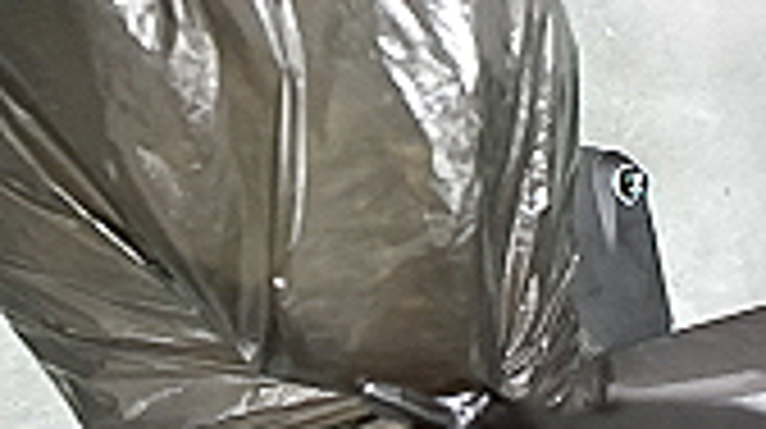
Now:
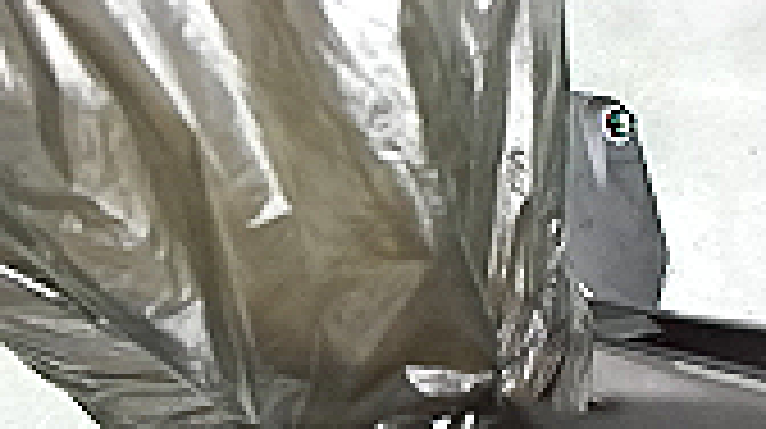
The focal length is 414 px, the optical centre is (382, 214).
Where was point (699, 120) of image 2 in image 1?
[681, 160]
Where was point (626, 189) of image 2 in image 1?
[635, 252]
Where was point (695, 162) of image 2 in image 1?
[675, 201]
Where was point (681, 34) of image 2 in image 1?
[669, 73]
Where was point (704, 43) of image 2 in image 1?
[689, 84]
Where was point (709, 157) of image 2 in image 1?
[688, 197]
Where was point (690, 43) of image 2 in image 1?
[677, 83]
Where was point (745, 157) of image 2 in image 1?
[720, 198]
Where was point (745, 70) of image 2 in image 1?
[724, 112]
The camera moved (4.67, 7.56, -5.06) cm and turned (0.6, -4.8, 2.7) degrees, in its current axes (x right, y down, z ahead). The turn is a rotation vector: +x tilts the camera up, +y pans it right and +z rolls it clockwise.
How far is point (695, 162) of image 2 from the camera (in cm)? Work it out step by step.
Same point in image 1: (675, 201)
Lens distortion: small
Corrected for the turn = (675, 201) rotated by (-0.6, 4.8, -2.7) degrees = (729, 189)
Disparity in x = 729 - 695 = 34 px
Pixels from centre = 729 - 382 = 347 px
Depth = (focal length · move right - pixels from centre · move ahead) / disparity = (414 · 4.67 - 347 · (-5.06)) / 34 = (1933.38 - (-1755.82)) / 34 = 3689.2 / 34 = 108.5 cm
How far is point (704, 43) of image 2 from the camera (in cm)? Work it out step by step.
Same point in image 1: (689, 84)
Lens distortion: small
Corrected for the turn = (689, 84) rotated by (-0.6, 4.8, -2.7) degrees = (738, 64)
Disparity in x = 738 - 704 = 34 px
Pixels from centre = 738 - 382 = 356 px
Depth = (focal length · move right - pixels from centre · move ahead) / disparity = (414 · 4.67 - 356 · (-5.06)) / 34 = (1933.38 - (-1801.36)) / 34 = 3734.74 / 34 = 109.8 cm
